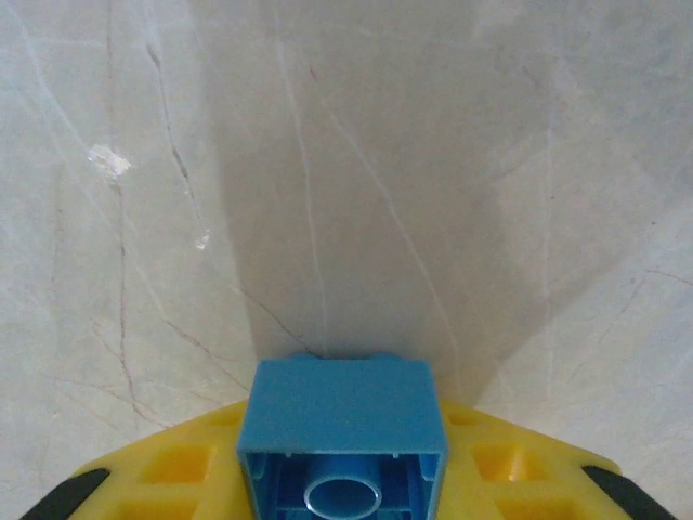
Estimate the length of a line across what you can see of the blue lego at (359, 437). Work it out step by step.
Actual size ~ 3.2 cm
Opposite edges: (239, 437), (445, 437)
Size in the image = 445 - 239 = 206 px
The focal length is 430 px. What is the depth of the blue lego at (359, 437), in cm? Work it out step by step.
Distance from the camera = focal length * actual size / size in the image = 430 * 3.2 / 206 = 6.7 cm
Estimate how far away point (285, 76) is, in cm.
6.1
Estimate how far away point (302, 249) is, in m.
0.074
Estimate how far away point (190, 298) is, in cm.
8.0
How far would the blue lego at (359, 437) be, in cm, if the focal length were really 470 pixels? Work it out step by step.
Distance from the camera = focal length * actual size / size in the image = 470 * 3.2 / 206 = 7.3 cm
